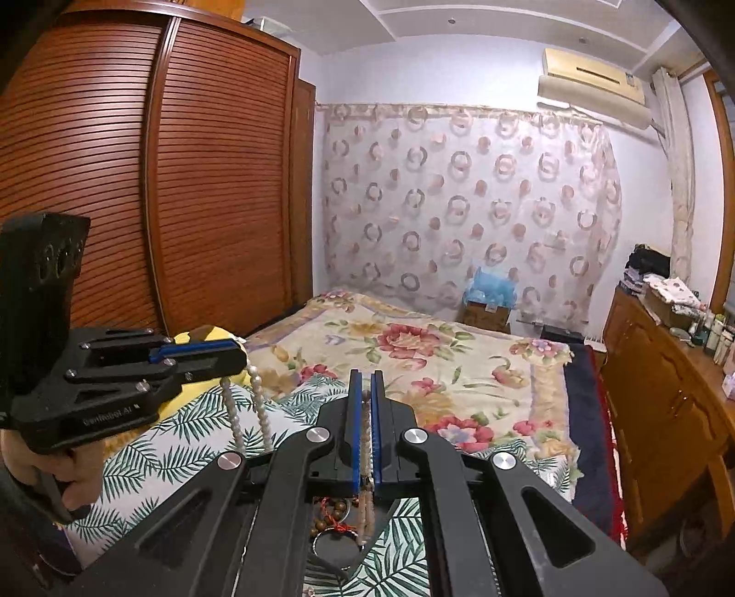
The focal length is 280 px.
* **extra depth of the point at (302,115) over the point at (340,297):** 0.26 meters
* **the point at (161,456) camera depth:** 0.32 meters
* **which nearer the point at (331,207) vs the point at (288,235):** the point at (288,235)
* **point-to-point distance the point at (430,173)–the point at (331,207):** 0.86 meters
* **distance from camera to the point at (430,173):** 1.83 meters
